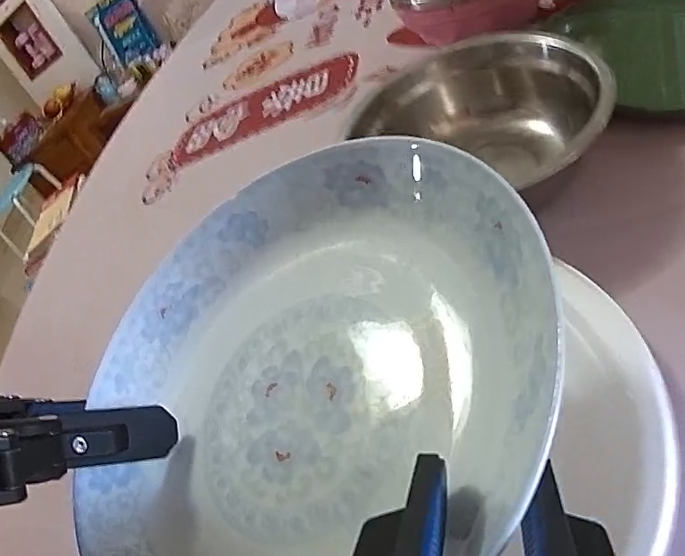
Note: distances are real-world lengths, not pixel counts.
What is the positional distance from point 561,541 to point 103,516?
6.42 inches

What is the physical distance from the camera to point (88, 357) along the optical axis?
1.315ft

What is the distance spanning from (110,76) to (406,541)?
9.190 ft

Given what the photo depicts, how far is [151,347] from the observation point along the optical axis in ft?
0.71

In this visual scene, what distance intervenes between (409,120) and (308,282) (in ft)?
0.54

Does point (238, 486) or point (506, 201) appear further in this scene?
point (238, 486)

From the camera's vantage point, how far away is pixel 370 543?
8.9 centimetres

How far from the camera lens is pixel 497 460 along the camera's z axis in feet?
0.38

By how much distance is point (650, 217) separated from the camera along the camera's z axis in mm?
233

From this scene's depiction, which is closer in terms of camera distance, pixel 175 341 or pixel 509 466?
pixel 509 466

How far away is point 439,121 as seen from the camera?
0.33 meters

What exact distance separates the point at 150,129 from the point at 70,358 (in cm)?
33.7

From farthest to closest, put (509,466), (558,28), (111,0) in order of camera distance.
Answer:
(111,0) > (558,28) > (509,466)

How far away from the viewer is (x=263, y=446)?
0.561 feet

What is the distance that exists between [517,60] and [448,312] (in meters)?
0.21

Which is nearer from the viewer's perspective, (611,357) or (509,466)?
(509,466)

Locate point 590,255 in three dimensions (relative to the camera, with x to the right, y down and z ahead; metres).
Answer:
(0.115, -0.012, 0.237)

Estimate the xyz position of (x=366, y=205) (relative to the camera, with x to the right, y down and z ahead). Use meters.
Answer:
(0.008, -0.025, 0.191)

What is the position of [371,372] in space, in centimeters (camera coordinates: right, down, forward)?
(0.9, 2.8, 16.2)

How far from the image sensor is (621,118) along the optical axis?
28.4 cm

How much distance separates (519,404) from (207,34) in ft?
2.89

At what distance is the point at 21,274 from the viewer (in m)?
2.81

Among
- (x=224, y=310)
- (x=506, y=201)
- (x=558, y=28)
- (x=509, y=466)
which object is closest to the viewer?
(x=509, y=466)
